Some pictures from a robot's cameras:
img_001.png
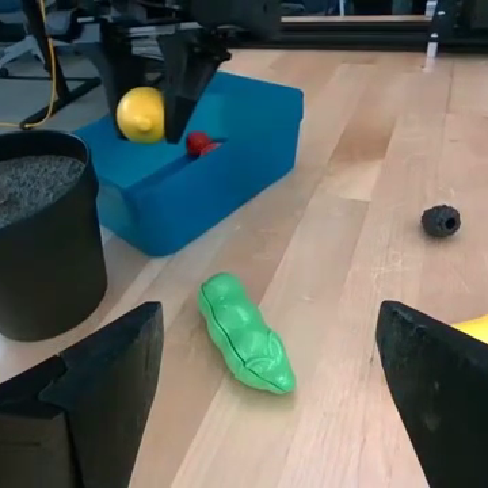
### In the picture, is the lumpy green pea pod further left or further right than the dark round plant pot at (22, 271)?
Right

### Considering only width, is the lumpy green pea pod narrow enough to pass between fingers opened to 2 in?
Yes

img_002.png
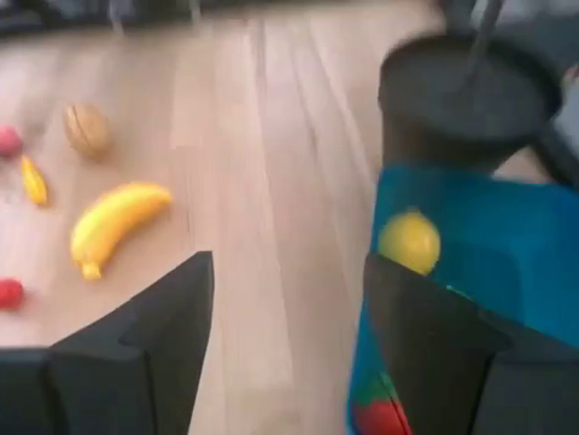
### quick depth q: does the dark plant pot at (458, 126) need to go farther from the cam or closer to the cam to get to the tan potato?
Farther

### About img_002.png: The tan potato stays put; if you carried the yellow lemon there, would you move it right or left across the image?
Left

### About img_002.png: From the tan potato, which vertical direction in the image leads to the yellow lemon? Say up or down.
Down

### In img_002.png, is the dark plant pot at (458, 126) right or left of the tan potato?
Right

